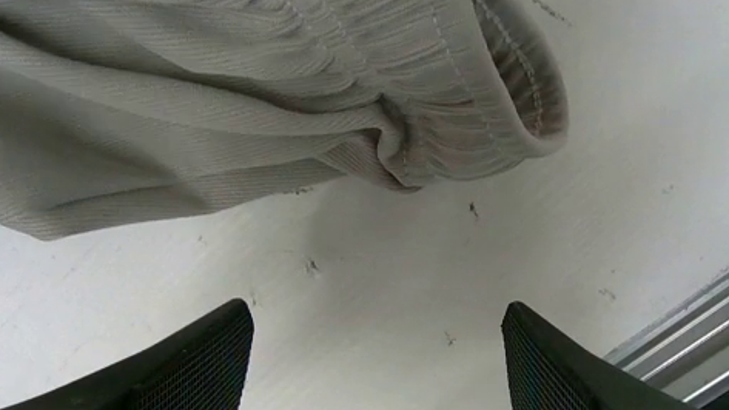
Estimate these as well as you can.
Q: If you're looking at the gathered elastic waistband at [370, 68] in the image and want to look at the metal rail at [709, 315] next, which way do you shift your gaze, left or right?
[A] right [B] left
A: A
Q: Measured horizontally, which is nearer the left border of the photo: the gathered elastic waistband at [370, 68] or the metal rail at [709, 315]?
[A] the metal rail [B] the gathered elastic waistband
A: B
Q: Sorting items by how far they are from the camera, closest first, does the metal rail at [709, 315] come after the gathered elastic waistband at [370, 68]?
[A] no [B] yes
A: B
